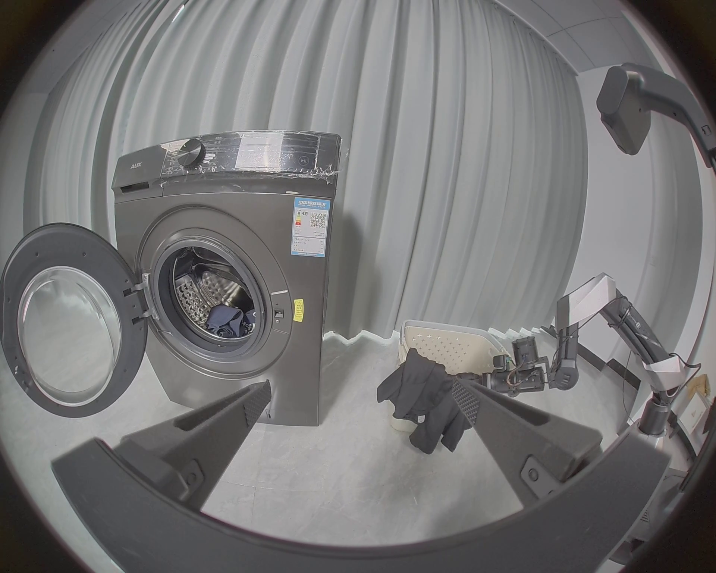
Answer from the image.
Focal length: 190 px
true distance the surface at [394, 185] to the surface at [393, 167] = 9.8 centimetres.
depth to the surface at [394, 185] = 93.3 centimetres.
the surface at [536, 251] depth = 107.4 centimetres.
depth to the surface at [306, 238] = 36.6 centimetres.
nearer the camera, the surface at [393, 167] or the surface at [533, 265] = The surface at [393, 167].
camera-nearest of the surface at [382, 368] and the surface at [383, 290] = The surface at [382, 368].
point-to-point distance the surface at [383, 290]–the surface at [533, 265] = 116.8 centimetres.
